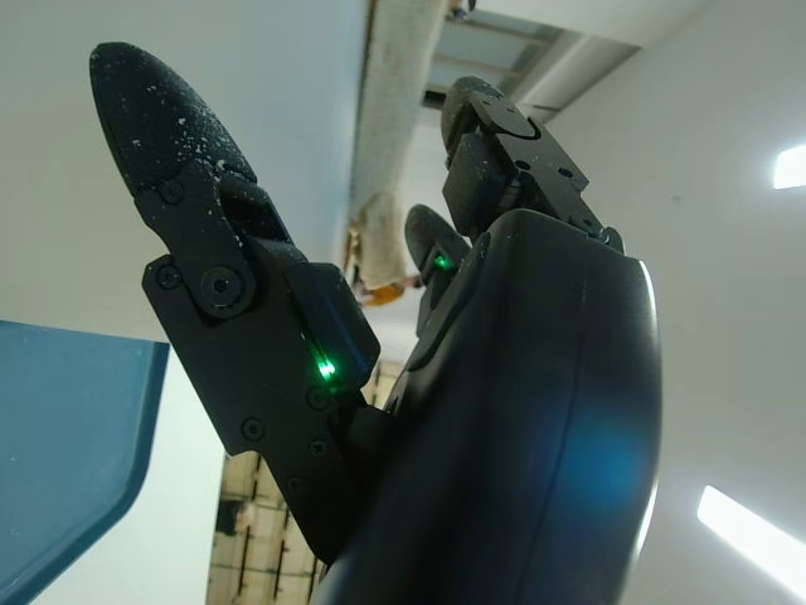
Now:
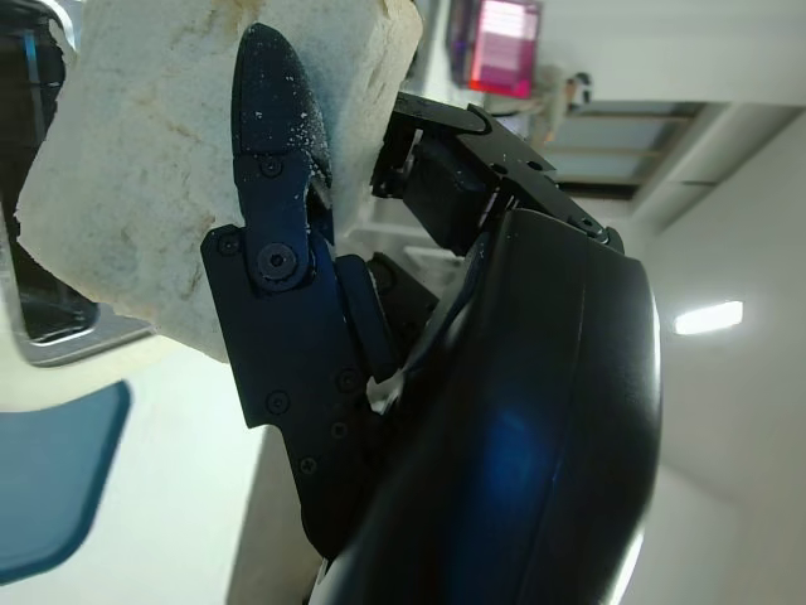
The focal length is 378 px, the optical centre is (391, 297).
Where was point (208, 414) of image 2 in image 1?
hidden
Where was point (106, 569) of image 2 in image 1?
[152, 510]
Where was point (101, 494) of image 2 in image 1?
[148, 441]
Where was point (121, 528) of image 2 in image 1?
[161, 469]
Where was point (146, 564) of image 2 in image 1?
[176, 497]
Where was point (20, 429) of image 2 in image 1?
[87, 391]
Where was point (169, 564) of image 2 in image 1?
[188, 492]
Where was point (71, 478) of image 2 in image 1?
[127, 431]
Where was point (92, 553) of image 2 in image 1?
[144, 499]
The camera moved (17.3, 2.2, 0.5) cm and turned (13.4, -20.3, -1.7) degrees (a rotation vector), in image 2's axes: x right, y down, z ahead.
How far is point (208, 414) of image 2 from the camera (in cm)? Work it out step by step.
Match in image 1: hidden, so can't triangulate
Estimated depth ≈ 47.1 cm
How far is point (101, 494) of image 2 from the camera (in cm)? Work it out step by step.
Match in image 1: (148, 441)
Lens distortion: small
Without the rotation = (148, 441) rotated by (-13.4, 20.3, 1.7) degrees = (287, 517)
Parallax in x = 287 − 101 = 186 px
Pixels from centre = 287 − 391 = -104 px
Depth = (focal length × move right − pixels from centre × move ahead) / parallax = (378 × 17.3 − (-104) × 0.5) / 186 = (6539.4 − (-52)) / 186 = 6591.4 / 186 = 35.4 cm
